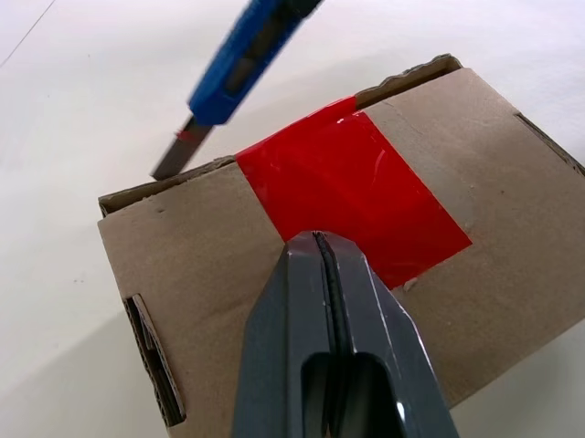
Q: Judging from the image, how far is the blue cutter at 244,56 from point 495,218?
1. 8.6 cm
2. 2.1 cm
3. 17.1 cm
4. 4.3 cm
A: 1.
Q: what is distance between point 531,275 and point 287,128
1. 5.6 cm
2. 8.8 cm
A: 2.
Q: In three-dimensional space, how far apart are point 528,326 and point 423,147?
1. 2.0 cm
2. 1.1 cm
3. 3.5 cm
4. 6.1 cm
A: 4.
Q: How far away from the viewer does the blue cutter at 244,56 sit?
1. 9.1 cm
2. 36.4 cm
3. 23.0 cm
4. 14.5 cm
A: 1.
